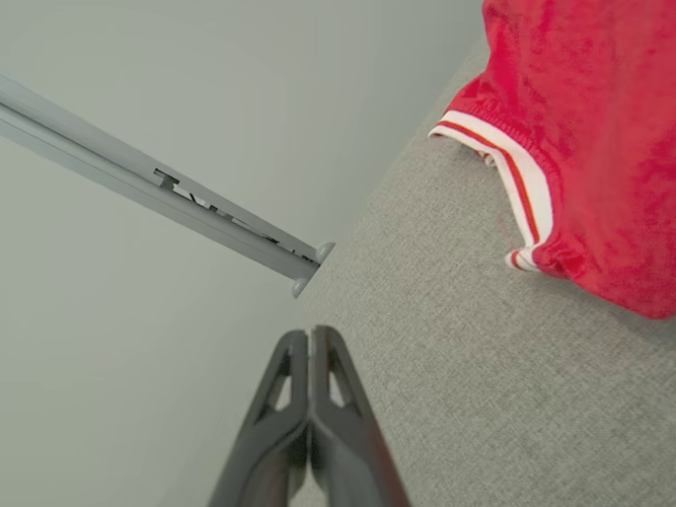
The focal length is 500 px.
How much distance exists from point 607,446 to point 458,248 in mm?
137

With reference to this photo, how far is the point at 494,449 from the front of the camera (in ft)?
0.649

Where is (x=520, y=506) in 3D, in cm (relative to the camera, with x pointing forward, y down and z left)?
(17.8, 8.8, -6.3)

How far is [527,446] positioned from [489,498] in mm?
25

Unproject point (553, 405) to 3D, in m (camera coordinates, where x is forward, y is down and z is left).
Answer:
(0.186, 0.055, -0.078)

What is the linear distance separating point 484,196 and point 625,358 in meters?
0.133

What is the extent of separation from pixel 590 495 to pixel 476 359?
7.7 cm

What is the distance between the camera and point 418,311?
11.35 inches

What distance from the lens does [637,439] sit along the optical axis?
0.516ft

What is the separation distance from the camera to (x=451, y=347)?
0.814 feet

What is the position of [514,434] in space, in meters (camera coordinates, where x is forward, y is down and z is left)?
(0.194, 0.069, -0.066)

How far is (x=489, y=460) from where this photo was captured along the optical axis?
0.650 ft

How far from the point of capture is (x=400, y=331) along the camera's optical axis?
0.293 metres

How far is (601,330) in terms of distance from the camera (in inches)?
7.30

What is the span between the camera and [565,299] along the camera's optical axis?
0.206 metres

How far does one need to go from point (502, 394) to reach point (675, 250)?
0.289 ft

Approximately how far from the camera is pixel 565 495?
167mm

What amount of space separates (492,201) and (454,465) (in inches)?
5.55
